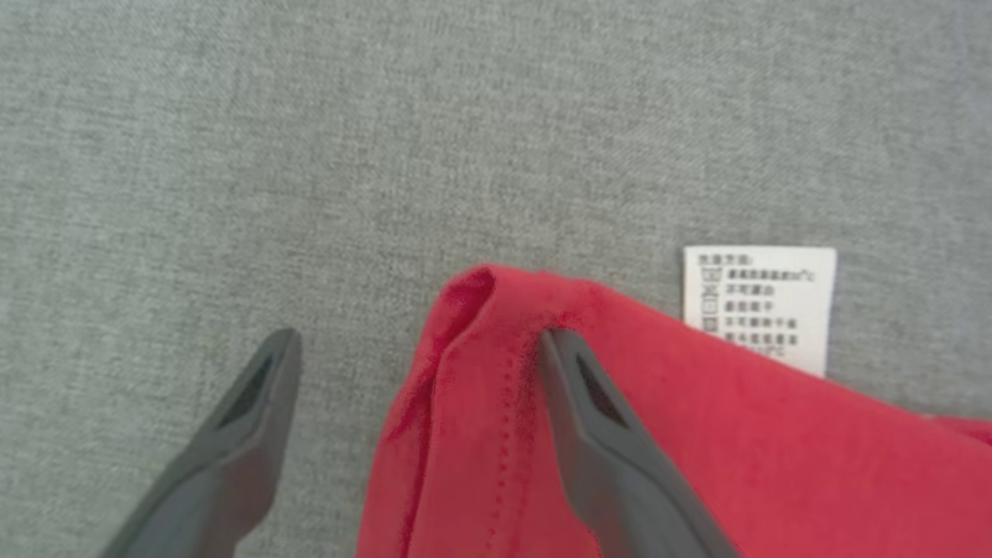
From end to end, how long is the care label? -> around 2.6 centimeters
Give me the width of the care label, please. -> around 1.8 centimeters
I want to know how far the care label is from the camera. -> around 10.2 centimeters
